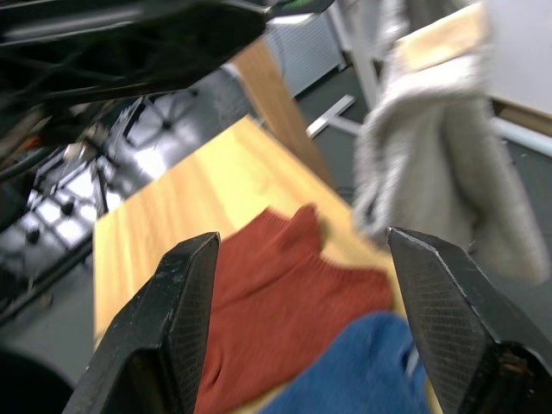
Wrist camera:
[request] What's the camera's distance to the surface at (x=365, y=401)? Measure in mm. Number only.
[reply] 205
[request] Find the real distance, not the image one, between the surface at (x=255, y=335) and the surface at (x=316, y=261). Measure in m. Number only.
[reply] 0.079
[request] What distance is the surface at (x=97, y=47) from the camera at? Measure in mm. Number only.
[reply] 91
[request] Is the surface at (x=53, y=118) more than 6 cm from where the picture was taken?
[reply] yes
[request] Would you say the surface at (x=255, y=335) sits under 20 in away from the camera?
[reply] yes
